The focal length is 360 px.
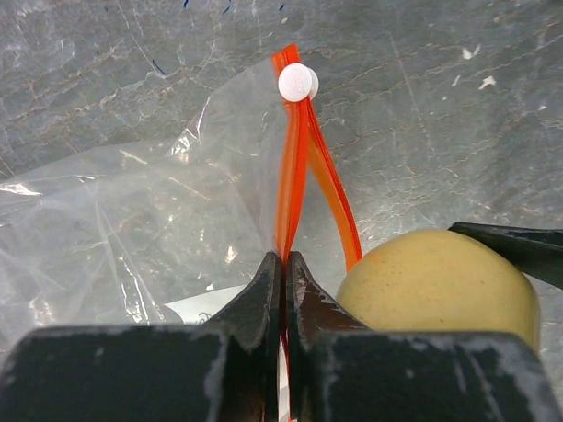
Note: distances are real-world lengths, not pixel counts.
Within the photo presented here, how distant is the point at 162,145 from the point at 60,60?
7.9 centimetres

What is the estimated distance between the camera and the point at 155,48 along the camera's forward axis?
0.227 meters

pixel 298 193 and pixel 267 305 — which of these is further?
pixel 298 193

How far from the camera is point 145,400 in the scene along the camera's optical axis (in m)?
0.030

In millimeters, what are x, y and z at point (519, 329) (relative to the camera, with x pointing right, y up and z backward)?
(76, -38, -112)

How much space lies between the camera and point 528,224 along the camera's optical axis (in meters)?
0.276

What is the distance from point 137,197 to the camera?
25.7cm

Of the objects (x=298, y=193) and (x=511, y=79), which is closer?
(x=298, y=193)

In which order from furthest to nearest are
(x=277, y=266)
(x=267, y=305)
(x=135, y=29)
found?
(x=135, y=29)
(x=277, y=266)
(x=267, y=305)

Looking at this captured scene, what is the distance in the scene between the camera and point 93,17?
220mm

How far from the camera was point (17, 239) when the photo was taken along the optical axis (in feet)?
0.867

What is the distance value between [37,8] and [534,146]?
0.343 m

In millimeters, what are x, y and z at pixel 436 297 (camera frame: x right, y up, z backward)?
(50, -28, -113)

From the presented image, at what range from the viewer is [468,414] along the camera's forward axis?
1.12 inches

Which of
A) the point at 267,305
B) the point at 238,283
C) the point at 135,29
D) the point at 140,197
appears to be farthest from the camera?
the point at 238,283

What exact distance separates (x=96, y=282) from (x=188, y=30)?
0.641ft

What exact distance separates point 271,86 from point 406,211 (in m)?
0.133

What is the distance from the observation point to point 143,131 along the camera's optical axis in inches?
9.56

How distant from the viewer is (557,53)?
0.236 m

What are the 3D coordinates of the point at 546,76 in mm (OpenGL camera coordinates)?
(183, 93, -240)

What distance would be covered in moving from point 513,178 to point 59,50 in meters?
0.325

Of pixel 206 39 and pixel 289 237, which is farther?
pixel 206 39

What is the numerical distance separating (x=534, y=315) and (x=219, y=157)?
0.650 ft
